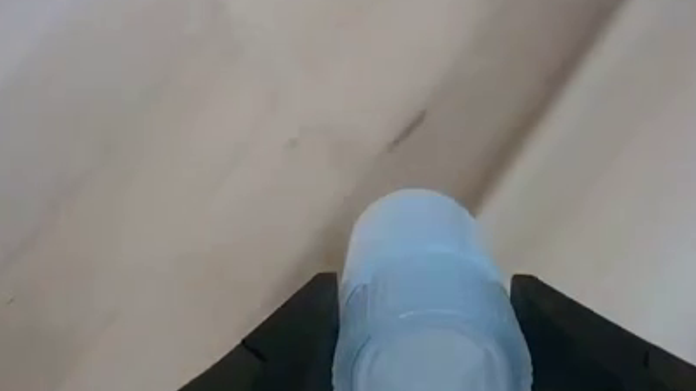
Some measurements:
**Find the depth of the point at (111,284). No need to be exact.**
24 centimeters

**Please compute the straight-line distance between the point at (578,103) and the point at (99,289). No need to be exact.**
21 centimeters

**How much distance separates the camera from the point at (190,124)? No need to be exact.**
25 centimeters

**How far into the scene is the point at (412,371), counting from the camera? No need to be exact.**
9 centimeters

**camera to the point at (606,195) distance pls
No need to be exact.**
22 centimeters

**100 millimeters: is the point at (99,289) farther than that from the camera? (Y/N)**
Y

